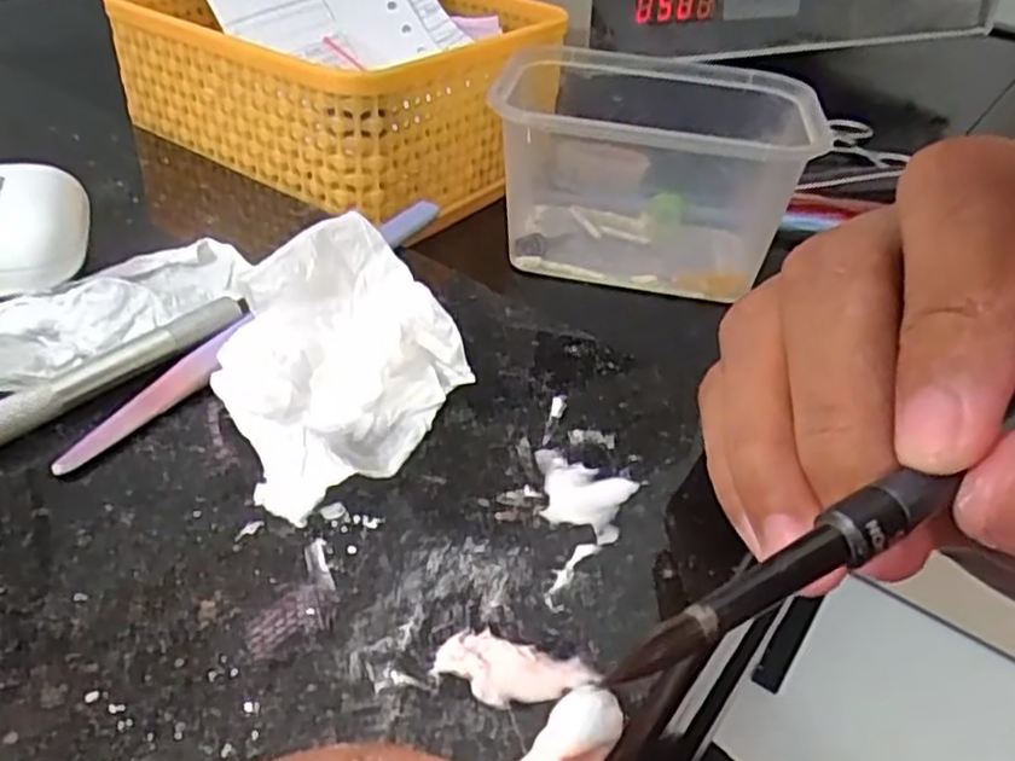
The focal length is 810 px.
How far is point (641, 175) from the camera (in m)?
0.26
